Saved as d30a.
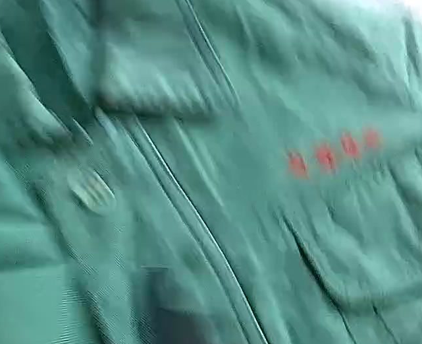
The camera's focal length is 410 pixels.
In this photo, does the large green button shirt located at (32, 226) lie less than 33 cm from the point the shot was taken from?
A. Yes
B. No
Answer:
A
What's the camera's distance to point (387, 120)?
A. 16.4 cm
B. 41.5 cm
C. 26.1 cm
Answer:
C
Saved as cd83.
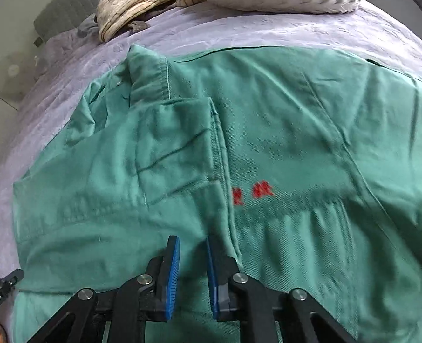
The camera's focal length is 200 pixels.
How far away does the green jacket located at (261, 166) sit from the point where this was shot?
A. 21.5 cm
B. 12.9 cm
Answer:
B
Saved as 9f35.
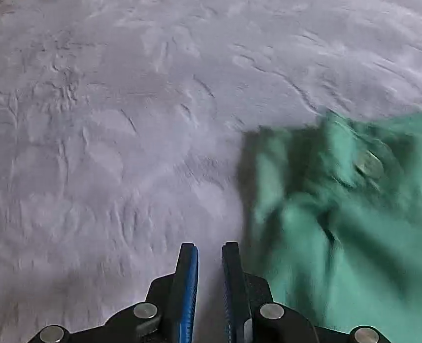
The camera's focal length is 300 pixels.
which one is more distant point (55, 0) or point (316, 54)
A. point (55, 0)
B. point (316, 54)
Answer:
A
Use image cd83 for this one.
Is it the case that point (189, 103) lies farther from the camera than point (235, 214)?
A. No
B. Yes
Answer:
B
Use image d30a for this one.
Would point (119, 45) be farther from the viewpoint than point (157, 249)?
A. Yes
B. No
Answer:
A
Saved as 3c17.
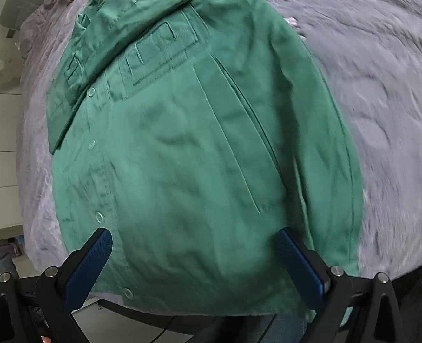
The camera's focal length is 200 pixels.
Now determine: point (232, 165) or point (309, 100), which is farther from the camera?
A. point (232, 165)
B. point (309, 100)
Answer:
A
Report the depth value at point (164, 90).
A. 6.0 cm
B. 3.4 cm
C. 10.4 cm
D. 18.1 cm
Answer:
D
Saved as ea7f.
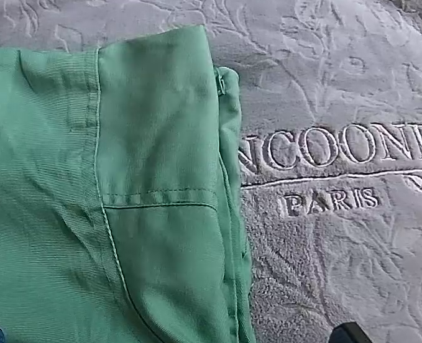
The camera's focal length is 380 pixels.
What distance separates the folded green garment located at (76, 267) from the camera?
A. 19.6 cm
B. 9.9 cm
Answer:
A
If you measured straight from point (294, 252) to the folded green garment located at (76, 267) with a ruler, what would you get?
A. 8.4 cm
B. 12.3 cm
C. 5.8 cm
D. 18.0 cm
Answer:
B
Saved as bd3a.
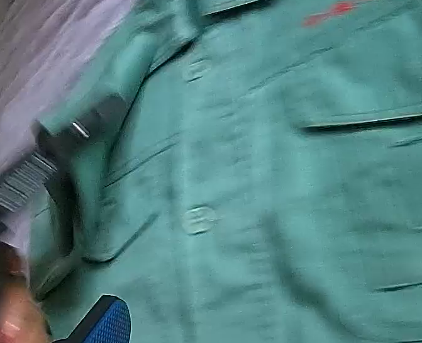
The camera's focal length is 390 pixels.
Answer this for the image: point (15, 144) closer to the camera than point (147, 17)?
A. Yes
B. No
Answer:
B
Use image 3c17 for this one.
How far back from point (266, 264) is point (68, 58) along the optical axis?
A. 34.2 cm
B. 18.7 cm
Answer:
B
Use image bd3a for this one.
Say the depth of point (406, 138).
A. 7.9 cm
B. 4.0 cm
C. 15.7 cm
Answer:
C
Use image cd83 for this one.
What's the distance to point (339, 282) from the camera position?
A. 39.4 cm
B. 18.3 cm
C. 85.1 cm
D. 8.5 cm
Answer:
D
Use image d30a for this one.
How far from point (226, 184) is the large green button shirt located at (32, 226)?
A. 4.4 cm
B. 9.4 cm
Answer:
B
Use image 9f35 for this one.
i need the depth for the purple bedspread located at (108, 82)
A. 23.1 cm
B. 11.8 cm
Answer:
A
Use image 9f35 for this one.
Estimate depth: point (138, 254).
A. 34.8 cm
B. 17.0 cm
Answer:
B
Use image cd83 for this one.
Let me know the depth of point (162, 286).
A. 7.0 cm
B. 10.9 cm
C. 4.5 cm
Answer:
A
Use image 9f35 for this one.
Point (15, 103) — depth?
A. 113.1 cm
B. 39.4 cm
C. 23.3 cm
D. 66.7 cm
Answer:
C
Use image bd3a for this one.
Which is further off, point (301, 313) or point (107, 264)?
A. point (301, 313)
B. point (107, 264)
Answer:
B
